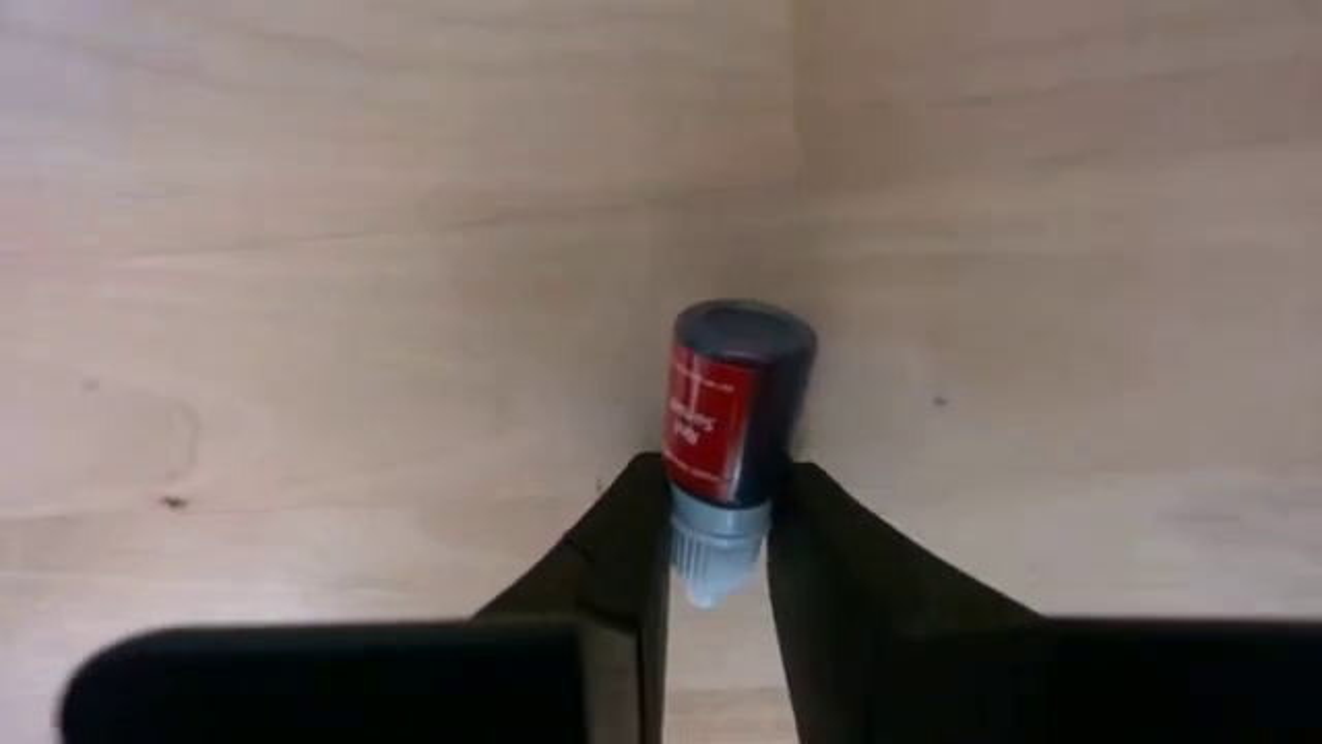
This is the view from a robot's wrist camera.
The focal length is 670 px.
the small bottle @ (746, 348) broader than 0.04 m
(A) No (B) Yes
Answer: (A)
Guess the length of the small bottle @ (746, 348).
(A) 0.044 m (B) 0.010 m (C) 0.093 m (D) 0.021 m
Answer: (A)
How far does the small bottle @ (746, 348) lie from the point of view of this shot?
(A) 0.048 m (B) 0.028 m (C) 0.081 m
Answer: (C)
